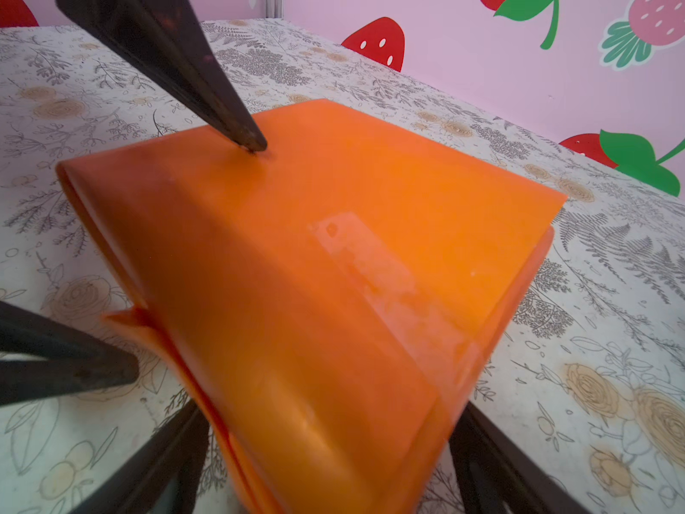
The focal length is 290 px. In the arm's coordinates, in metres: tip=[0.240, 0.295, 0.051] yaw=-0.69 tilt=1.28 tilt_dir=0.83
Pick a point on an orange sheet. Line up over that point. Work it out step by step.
Orange sheet: at (326, 268)
Spot straight below the gripper: (325, 414)
Gap right in the image: about -0.006 m
Gap up in the image: about 0.023 m
Image right, in the arm's axes = (cos(yaw), sin(yaw)) = (cos(-0.69), sin(-0.69)) = (0.771, -0.637)
Image up, in the arm's axes = (-sin(yaw), cos(yaw)) = (0.637, 0.771)
Move = gap right * image right + gap up * image up = -0.006 * (0.771, -0.637) + 0.023 * (0.637, 0.771) = (0.010, 0.022) m
New position = tip + move = (0.240, 0.295) + (0.010, 0.022) = (0.250, 0.317) m
Distance to move = sqrt(0.010^2 + 0.022^2) = 0.024 m
Lined up before the move (within 0.02 m)? 0.024 >= 0.02, so no
